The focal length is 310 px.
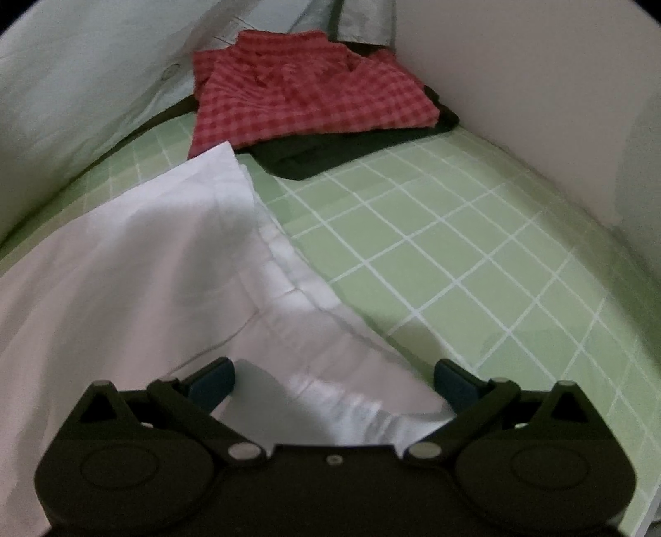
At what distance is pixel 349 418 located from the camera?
0.112 meters

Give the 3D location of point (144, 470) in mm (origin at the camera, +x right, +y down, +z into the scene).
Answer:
(-37, 35, 42)

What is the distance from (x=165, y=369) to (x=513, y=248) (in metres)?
0.215

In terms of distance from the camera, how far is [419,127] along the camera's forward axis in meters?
0.250

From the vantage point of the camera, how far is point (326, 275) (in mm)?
168

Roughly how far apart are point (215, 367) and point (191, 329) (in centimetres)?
3.8

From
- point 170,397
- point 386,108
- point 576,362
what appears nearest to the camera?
point 170,397

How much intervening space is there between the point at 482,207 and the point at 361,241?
10.2 centimetres

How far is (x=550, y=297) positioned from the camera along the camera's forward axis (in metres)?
0.160

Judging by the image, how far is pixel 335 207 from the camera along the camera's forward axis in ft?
0.664

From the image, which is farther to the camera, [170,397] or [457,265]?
[457,265]

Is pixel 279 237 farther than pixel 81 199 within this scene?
No

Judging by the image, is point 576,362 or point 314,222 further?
point 314,222

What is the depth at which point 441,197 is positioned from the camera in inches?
8.36

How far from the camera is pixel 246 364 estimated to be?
0.410 ft

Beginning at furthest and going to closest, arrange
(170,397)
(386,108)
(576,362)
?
(386,108), (576,362), (170,397)

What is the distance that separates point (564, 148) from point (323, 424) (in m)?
0.296

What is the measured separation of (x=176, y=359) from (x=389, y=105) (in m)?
0.242

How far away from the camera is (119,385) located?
0.115 metres

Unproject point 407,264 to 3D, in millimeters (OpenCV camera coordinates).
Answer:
(39, -13, 173)

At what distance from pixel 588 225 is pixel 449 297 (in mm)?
179

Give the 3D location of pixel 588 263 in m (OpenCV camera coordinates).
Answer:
(0.191, -0.018, 0.178)

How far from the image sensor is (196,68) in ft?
0.837
